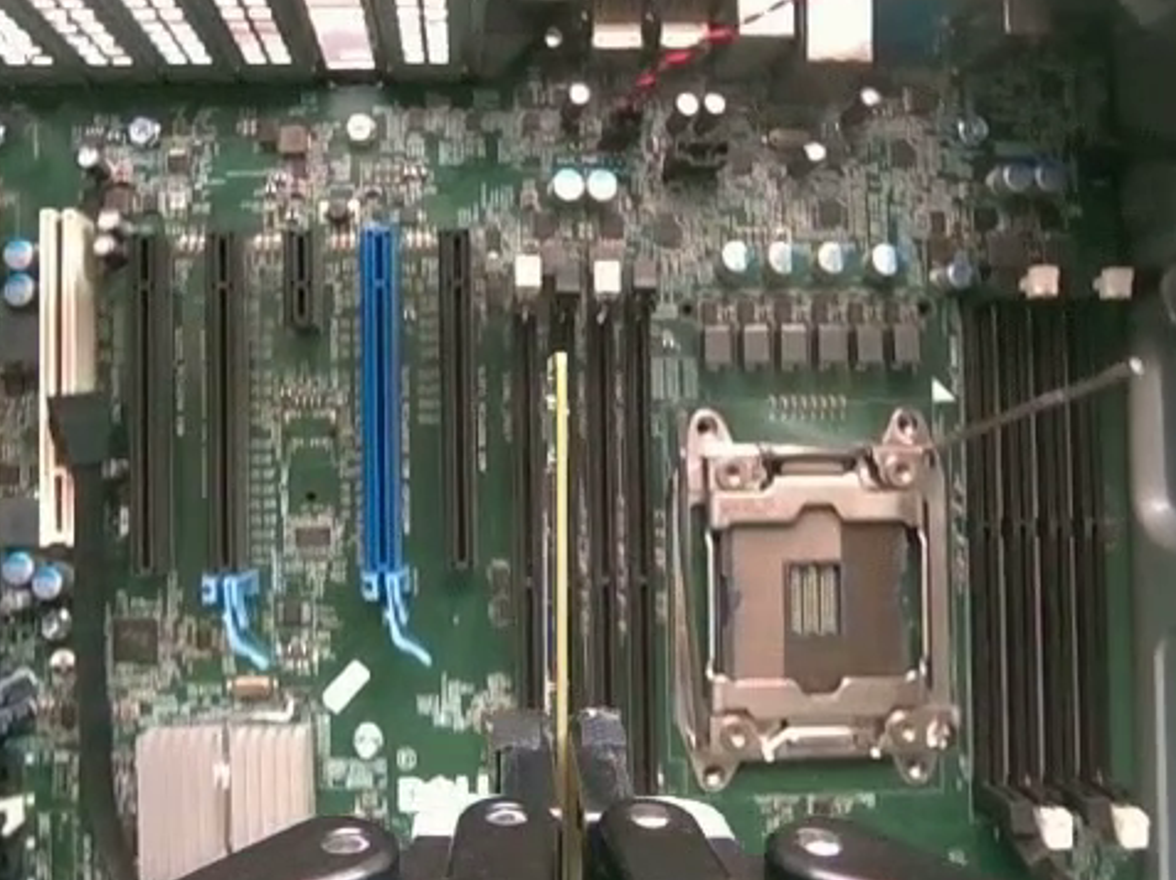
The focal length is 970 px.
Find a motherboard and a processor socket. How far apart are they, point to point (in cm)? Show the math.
Motherboard: pixel (311, 467), depth ≈ 26.3 cm
Processor socket: pixel (817, 590), depth ≈ 26.4 cm
Offset across the image ≈ 14.1 cm
Depth offset = 26.4 - 26.3 = 0.1 cm
Straight-line distance = √(offset across the image² + depth offset²) = √(14.1² + 0.1²) = 14.1 cm
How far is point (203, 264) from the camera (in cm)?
26.3
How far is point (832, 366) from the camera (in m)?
0.268
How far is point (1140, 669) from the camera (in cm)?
26.6
